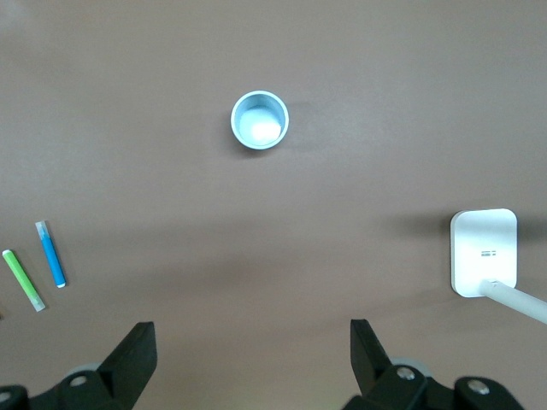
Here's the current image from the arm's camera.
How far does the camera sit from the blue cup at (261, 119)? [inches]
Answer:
23.7 inches
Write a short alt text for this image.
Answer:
A tabletop with a few small items on it, seen from above a dark gripper.
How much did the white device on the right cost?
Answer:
Can't tell from the photo.
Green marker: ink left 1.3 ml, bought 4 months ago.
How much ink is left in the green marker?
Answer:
The green marker has 1.3 ml of ink left.
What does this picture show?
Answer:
A round pale blue cup, a blue marker, a green marker and a white device with a thick cable or arm sit on a brownish-grey surface, with black gripper parts along the bottom edge.
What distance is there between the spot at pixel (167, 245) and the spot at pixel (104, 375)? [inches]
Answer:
21.3 inches
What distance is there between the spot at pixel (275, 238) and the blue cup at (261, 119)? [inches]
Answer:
8.8 inches
